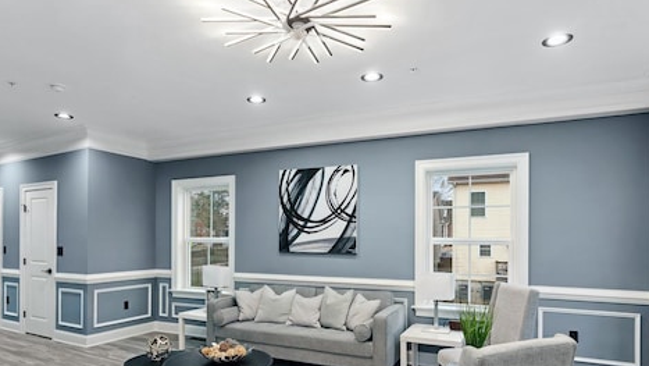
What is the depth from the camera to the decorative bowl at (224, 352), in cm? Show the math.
Edge pixels: (204, 357), (246, 346)
True size across the view ≈ 31.4 cm
Size in the image = sqrt((246 - 204)^2 + (357 - 346)^2) = 43 px
Focal length ≈ 430 px
Depth = focal length * true size / size in the image = 430 * 31.4 / 43 = 314.0 cm
